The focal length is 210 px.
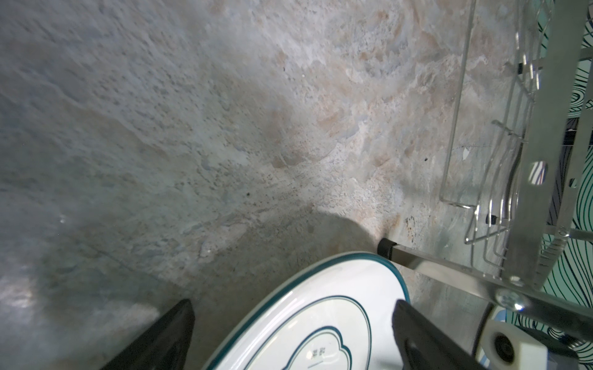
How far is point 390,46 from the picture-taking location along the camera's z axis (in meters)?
0.152

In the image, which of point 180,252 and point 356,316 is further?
point 356,316

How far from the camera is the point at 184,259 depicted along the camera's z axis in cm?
9.2

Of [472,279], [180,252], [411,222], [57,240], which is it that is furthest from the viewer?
[411,222]

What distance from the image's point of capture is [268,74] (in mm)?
103

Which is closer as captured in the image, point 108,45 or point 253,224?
point 108,45

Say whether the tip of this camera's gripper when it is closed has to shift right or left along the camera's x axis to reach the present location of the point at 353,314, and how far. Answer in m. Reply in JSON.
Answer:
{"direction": "right", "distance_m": 0.043}

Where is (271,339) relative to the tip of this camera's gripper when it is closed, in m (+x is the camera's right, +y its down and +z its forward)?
(-0.010, 0.021, 0.013)

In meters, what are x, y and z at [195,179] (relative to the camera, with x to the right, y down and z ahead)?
(-0.042, -0.004, 0.091)

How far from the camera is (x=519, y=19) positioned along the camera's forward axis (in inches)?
12.02

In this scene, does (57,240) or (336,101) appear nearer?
(57,240)

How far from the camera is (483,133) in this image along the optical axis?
287 mm

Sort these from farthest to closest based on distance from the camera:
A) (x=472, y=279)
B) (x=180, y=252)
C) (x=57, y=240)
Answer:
(x=472, y=279), (x=180, y=252), (x=57, y=240)

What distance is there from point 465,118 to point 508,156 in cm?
22.7

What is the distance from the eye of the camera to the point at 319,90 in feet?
0.398

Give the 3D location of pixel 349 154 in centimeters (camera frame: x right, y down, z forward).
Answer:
(3.9, -2.3, 14.3)

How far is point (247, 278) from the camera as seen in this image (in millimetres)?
112

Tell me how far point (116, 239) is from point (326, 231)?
10.9cm

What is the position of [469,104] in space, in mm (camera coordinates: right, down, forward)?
(211, -96, 248)

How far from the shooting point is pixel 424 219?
0.723 feet

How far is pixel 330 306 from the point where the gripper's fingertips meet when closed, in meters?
0.046

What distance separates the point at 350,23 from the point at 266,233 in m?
0.129

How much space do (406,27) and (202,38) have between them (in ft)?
0.511

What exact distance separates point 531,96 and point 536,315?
514 mm

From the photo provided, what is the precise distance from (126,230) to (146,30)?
69 millimetres

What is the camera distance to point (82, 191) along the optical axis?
0.071 meters

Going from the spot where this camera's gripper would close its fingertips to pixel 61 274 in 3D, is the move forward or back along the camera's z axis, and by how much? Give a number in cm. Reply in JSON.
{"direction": "back", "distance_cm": 2.3}
